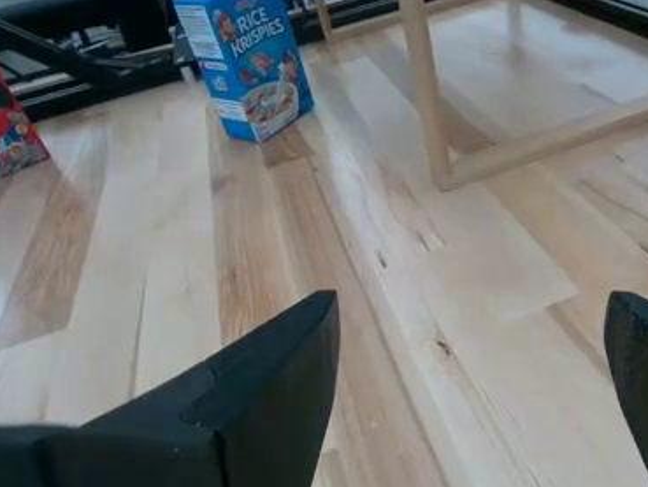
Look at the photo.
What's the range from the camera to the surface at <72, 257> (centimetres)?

43.1 cm

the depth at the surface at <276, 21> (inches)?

18.9 in

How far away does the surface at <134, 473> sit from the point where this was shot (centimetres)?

4.8 cm

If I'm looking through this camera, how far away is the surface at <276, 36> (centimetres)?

48.3 cm

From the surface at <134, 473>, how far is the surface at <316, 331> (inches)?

1.7 in

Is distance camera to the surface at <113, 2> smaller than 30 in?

nope

